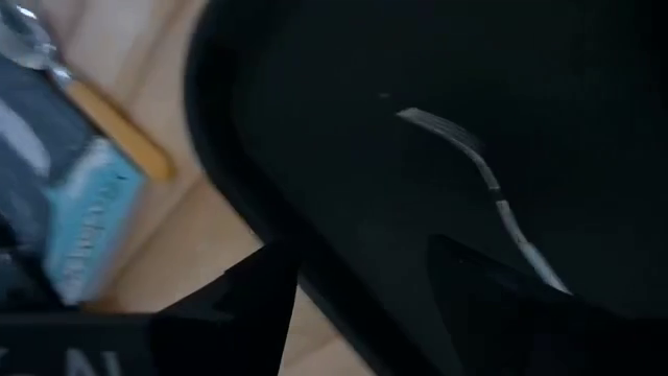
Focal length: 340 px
How far sideways must you move the gripper to be aligned with the spoon at (116,125)?
Answer: Close to 6.3 inches left.
How far to go forward till I'm level with the spoon at (116,125)?
Answer: Around 5.1 inches to go.
In the eye-in-hand camera, how far vertically is the spoon at (116,125) from the gripper's approach line?
Answer: Should be 0.8 inches up.
